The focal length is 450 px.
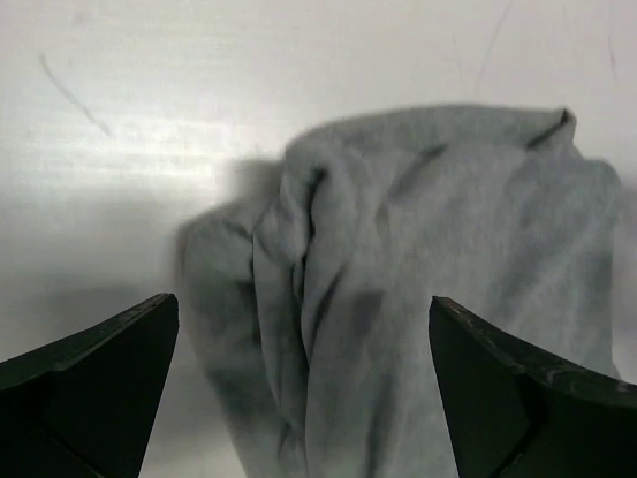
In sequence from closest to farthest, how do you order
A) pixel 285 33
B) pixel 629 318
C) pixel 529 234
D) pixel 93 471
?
1. pixel 93 471
2. pixel 285 33
3. pixel 529 234
4. pixel 629 318

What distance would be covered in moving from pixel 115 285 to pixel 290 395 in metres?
0.092

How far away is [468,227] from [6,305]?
0.209 metres

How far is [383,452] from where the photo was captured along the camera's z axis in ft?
0.625

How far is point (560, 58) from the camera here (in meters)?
0.286

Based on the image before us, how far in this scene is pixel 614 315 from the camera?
1.065ft

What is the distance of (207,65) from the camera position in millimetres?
206

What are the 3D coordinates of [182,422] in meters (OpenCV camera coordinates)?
(-0.065, 0.088, 0.213)

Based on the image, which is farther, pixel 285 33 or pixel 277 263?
pixel 285 33

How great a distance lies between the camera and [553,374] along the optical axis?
0.081 metres

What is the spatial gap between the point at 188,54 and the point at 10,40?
67 millimetres

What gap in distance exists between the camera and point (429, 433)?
0.197 m

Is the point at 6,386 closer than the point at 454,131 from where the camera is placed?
Yes

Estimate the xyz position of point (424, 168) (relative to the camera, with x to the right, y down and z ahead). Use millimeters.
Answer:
(52, -34, 222)

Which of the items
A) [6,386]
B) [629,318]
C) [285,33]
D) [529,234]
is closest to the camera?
[6,386]

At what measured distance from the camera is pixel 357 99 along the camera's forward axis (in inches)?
9.26

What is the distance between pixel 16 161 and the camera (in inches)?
7.12

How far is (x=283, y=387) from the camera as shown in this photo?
0.656 ft

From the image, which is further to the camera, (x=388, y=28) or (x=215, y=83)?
(x=388, y=28)

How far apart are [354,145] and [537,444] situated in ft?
0.544

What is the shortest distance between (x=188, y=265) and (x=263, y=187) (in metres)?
0.052

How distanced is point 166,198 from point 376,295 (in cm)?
10.3

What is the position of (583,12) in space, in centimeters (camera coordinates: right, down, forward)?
(16.8, -14.4, 29.0)
